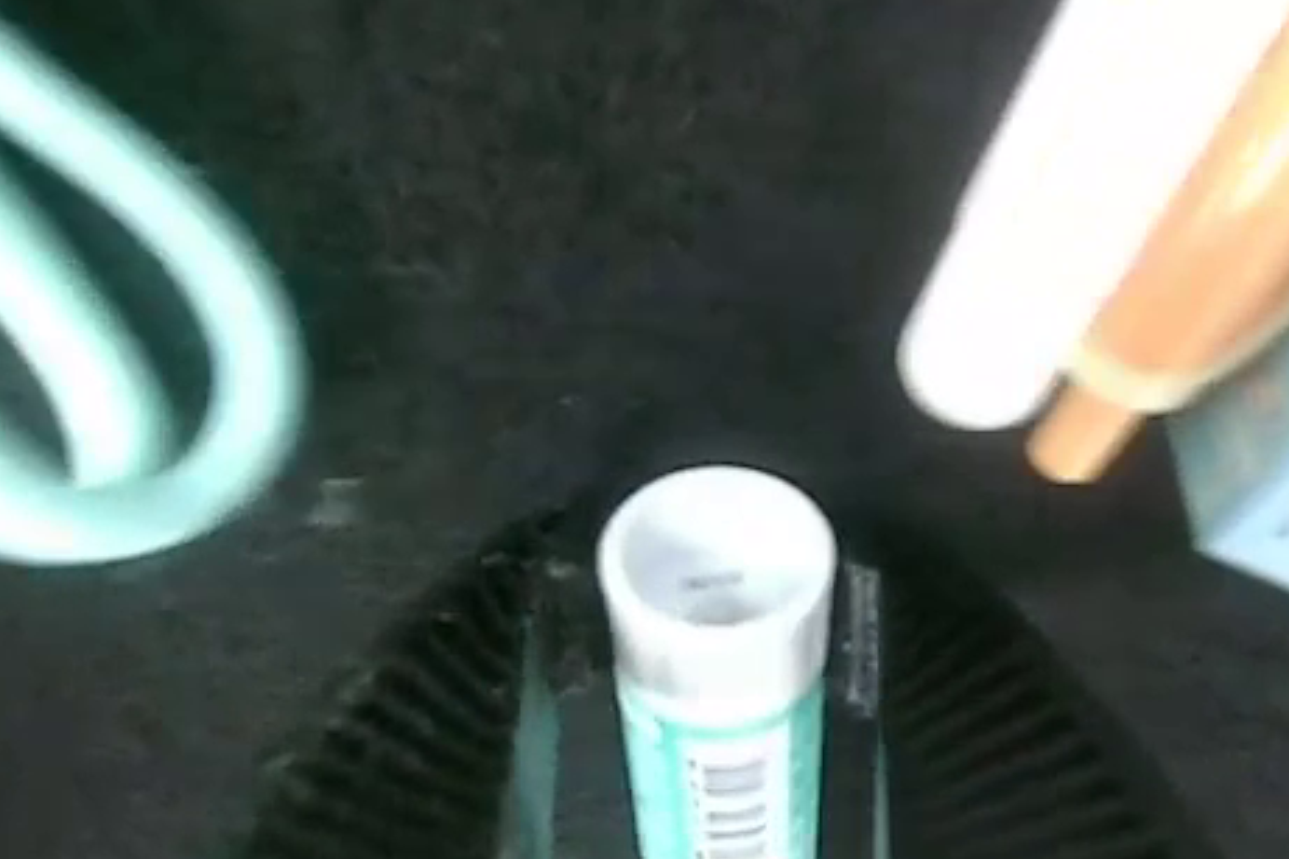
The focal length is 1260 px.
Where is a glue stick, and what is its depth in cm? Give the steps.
Position in the image: (717, 561)
Endpoints: (627, 756), (820, 756)
Span in the image = 820 - 627 = 193 px
Real span ≈ 2.0 cm
Distance from the camera = focal length * real span / span in the image = 1260 * 2.0 / 193 = 13.1 cm
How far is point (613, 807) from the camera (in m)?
0.172
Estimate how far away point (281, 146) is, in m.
0.105
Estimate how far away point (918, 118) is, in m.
0.099
